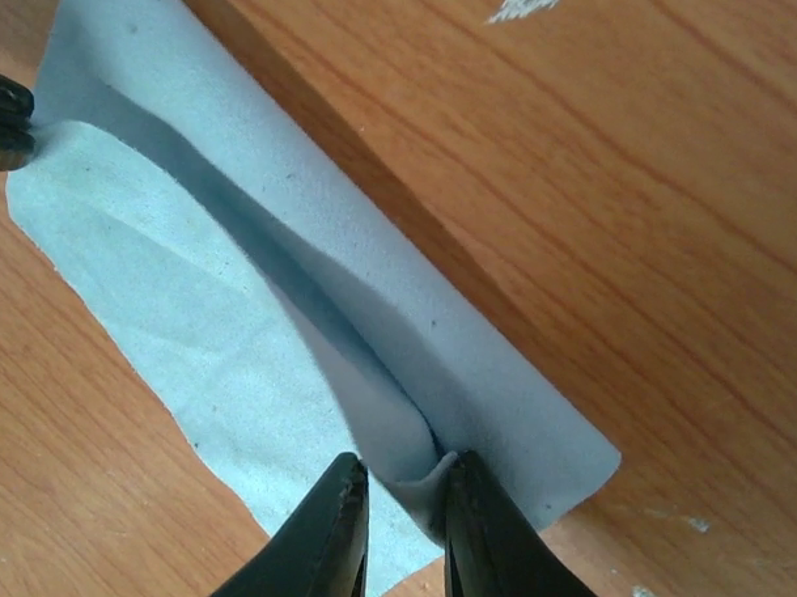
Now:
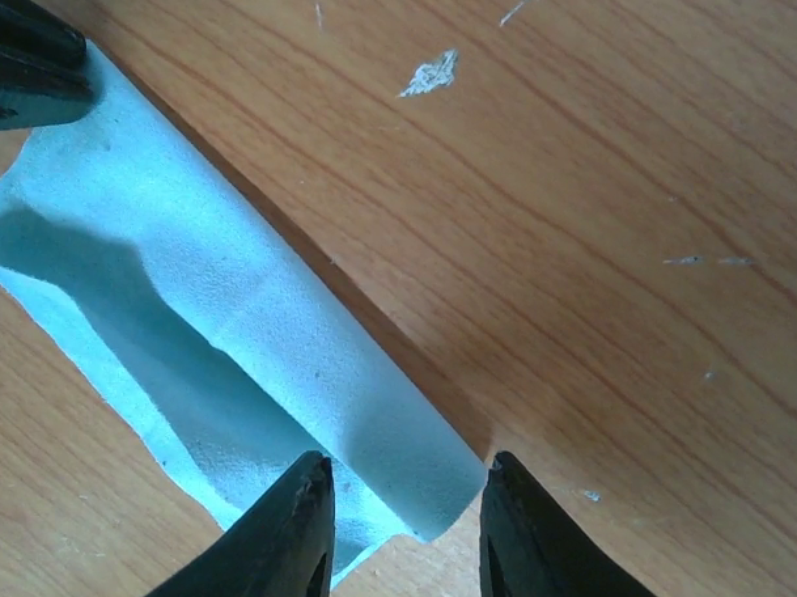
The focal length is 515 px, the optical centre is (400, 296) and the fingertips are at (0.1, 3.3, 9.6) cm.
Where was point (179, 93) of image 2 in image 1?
[224, 22]
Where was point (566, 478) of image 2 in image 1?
[666, 500]
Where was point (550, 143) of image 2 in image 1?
[683, 82]
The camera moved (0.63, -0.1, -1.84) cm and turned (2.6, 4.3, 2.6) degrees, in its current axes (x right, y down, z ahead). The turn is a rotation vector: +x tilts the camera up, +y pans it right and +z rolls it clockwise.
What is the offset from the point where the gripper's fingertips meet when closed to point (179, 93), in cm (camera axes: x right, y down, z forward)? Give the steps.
In image 1: (224, 22)
Lens distortion: small
Without the rotation = (224, 22) rotated by (-2.6, -4.3, -2.6) degrees = (172, 53)
Shift in y = 53 − 93 = -40 px
Pixels from centre = 53 − 296 = -243 px
Depth = (focal length × move down − pixels from centre × move ahead) ÷ shift = (515 × (-0.1) − (-243) × (-1.84)) ÷ (-40) = (-51.5 − 447.12) ÷ (-40) = -498.62 ÷ (-40) = 12.5 cm
Right of the camera = (x − centre x) × depth ÷ focal length = (179 − 400) × 12.5 ÷ 515 = -5.4 cm
Down from the camera = (y − centre y) × depth ÷ focal length = (93 − 296) × 12.5 ÷ 515 = -4.9 cm
From the fingertips = (right, down, depth) − fingertips = (-5.4, -4.9, 12.5) − (0.1, 3.3, 9.6) = (-5.5, -8.2, 2.9) cm
Between the fingers? no
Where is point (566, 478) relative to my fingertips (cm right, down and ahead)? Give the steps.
In image 1: (666, 500)
Lens distortion: small
Without the rotation = (666, 500) rotated by (-2.6, -4.3, -2.6) degrees = (632, 508)
Shift in x = 632 − 566 = 66 px
Pixels from centre = 632 − 400 = 232 px
Depth = (focal length × move right − pixels from centre × move ahead) ÷ shift = (515 × 0.63 − 232 × (-1.84)) ÷ 66 = (324.45 − (-426.88)) ÷ 66 = 751.33 ÷ 66 = 11.4 cm
Right of the camera = (x − centre x) × depth ÷ focal length = (566 − 400) × 11.4 ÷ 515 = 3.7 cm
Down from the camera = (y − centre y) × depth ÷ focal length = (478 − 296) × 11.4 ÷ 515 = 4.0 cm
From the fingertips = (right, down, depth) − fingertips = (3.7, 4.0, 11.4) − (0.1, 3.3, 9.6) = (3.6, 0.7, 1.8) cm
Between the fingers? maybe
